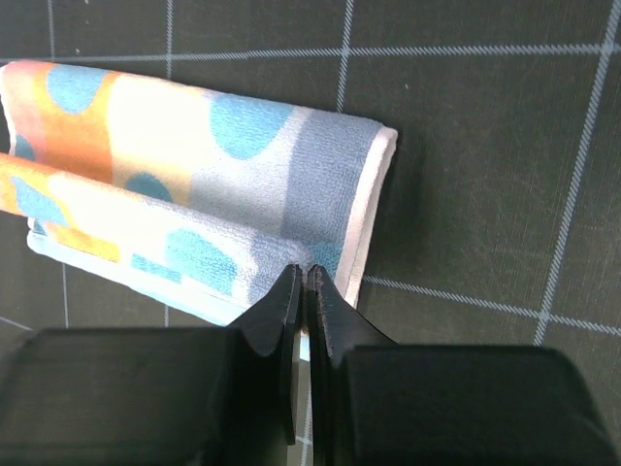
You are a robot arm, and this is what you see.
Please determine how far apart the spot at pixel (x=350, y=161) and the spot at pixel (x=280, y=72) are. (in cm)
Answer:
The distance separating the spot at pixel (x=350, y=161) and the spot at pixel (x=280, y=72) is roughly 6.9 centimetres.
Which is the more faraway one, the spot at pixel (x=175, y=419) or the spot at pixel (x=394, y=96)?
Answer:
Depth comparison of the spot at pixel (x=175, y=419) and the spot at pixel (x=394, y=96): the farther is the spot at pixel (x=394, y=96).
camera to the spot at pixel (x=343, y=240) distance pls
(in cm)
Answer:
The picture puts the spot at pixel (x=343, y=240) at a depth of 16.7 centimetres.
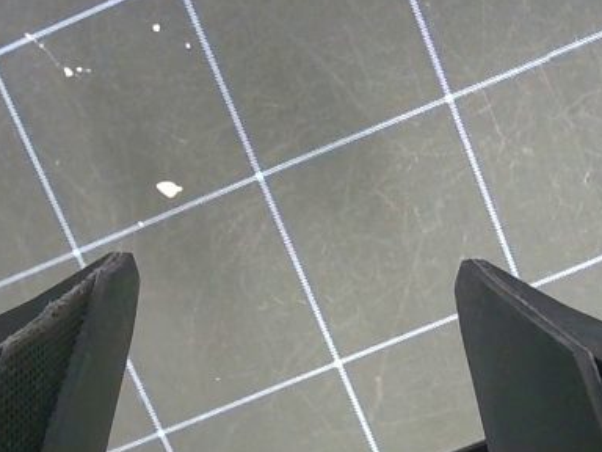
Please determine how far apart the spot at pixel (x=576, y=444) and the spot at pixel (x=18, y=51) are. (in cm)
Answer:
The distance separating the spot at pixel (x=576, y=444) and the spot at pixel (x=18, y=51) is roughly 31.0 centimetres.
camera to the spot at pixel (x=165, y=429) distance pls
(in cm)
Answer:
The picture puts the spot at pixel (x=165, y=429) at a depth of 34.1 centimetres.
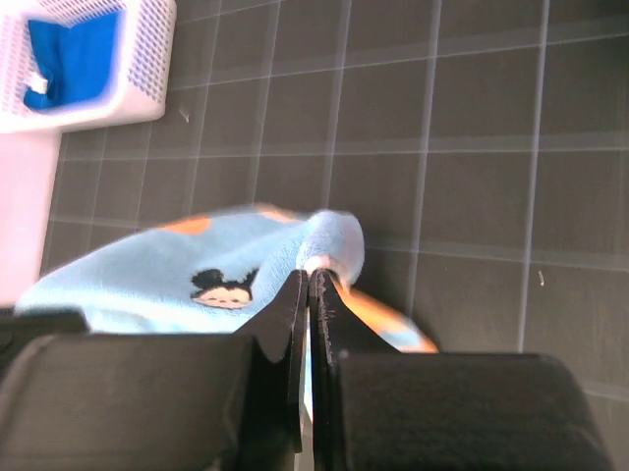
Please determine how far apart the spot at pixel (x=205, y=401) and the spot at pixel (x=99, y=177) are. (in cm)
Answer:
The distance separating the spot at pixel (x=205, y=401) and the spot at pixel (x=99, y=177) is roughly 69.7 centimetres.
camera to the spot at pixel (x=321, y=321) distance pls
(in cm)
Answer:
The picture puts the spot at pixel (x=321, y=321) at a depth of 9.3 centimetres.
